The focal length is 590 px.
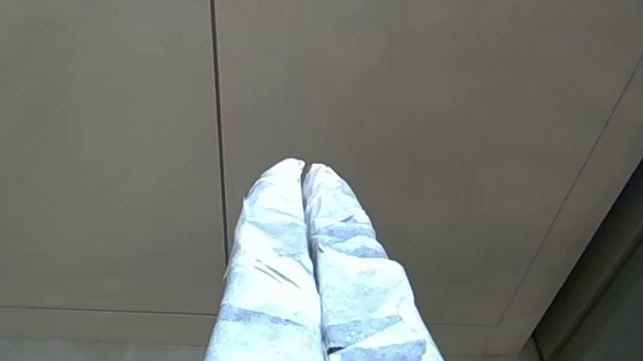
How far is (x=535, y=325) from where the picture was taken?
3.428 feet

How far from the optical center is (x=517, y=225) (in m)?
0.859

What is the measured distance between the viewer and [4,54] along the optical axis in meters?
0.611

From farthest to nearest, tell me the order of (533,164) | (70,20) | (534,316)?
(534,316)
(533,164)
(70,20)

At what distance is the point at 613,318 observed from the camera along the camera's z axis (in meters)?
0.884

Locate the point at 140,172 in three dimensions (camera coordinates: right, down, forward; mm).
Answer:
(-237, -11, 750)

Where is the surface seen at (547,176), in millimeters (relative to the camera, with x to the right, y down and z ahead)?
(286, -3, 796)

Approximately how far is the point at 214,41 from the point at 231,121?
108 mm

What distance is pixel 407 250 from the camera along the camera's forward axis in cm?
88.7

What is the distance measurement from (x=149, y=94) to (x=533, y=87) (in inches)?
17.00

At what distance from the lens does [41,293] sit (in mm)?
929

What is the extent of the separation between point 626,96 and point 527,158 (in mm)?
124

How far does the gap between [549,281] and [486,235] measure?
0.545ft

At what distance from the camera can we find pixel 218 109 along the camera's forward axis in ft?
2.253

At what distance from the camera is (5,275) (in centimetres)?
89.1

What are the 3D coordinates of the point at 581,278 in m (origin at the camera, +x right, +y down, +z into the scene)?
(0.397, 0.153, 0.958)

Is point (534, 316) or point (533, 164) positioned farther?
point (534, 316)

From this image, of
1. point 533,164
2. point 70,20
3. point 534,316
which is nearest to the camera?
point 70,20

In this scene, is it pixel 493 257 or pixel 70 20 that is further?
pixel 493 257

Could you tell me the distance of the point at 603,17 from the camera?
0.639 metres

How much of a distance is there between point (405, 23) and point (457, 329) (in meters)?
0.616

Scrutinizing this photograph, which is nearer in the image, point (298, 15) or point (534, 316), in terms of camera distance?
point (298, 15)

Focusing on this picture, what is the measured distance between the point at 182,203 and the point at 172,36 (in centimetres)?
25.7
